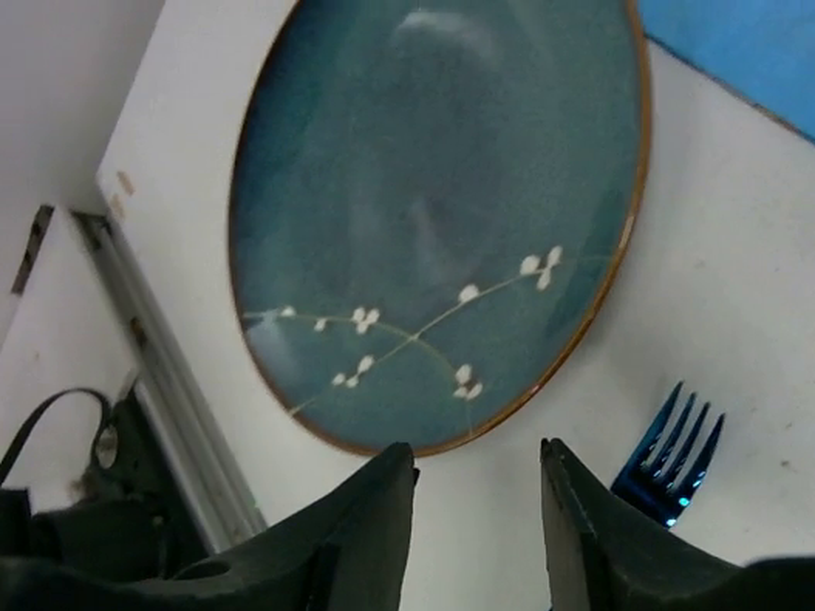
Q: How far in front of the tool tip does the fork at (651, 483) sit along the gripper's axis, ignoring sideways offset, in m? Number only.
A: 0.019
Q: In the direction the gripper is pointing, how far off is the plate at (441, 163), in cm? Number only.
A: 13.8
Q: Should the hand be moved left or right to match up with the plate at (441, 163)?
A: left
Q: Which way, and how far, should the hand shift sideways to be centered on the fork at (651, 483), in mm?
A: 55 to the right
